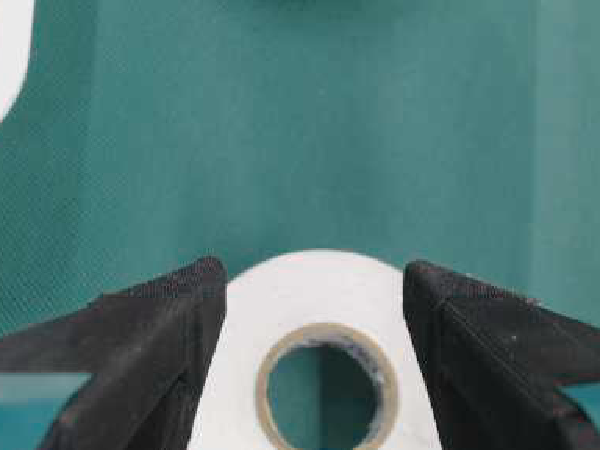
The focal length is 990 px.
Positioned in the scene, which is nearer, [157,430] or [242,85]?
[157,430]

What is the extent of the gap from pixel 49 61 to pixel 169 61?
3.5 centimetres

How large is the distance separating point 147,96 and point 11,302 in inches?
2.77

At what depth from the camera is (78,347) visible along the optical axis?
0.368 feet

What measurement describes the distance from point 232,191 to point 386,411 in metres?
0.076

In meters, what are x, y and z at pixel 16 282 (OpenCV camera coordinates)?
(-0.077, 0.016, 0.269)

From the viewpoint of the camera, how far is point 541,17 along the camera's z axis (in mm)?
308

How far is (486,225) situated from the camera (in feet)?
0.947

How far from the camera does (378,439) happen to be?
255 millimetres

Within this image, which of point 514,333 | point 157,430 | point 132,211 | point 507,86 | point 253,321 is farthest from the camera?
point 507,86

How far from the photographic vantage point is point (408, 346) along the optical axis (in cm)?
26.0

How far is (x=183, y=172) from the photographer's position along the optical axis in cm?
28.3

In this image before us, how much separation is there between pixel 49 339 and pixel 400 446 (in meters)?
0.154

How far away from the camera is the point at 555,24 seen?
0.308 m

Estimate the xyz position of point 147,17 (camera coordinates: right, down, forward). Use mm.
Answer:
(-45, -61, 294)

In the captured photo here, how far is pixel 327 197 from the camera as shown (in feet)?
0.938

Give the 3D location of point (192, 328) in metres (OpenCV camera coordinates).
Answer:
(-0.016, 0.015, 0.144)

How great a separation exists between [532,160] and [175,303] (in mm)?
184

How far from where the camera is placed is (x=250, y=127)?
289 mm

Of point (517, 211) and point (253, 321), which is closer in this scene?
point (253, 321)

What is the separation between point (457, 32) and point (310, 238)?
80 millimetres

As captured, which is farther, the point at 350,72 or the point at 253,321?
the point at 350,72

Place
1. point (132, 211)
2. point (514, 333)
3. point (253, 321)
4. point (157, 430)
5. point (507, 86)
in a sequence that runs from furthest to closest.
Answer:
point (507, 86) → point (132, 211) → point (253, 321) → point (157, 430) → point (514, 333)
